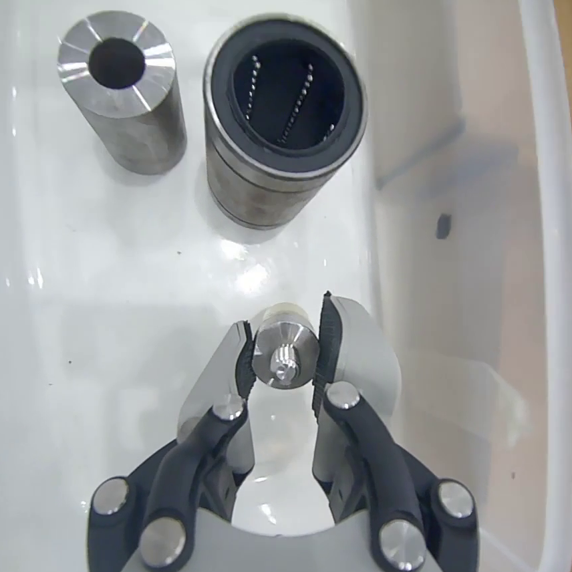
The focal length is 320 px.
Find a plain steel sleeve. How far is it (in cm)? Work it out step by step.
Position in the image: (121, 94)
Edge pixels: (87, 121), (175, 60)
Size in the image = √((175 - 87)² + (121 - 60)²) = 107 px
Physical size ≈ 3.7 cm
Distance from the camera = focal length × physical size / size in the image = 320 × 3.7 / 107 = 11.1 cm
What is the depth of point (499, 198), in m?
0.102
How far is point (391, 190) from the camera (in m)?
0.160
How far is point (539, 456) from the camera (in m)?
0.099
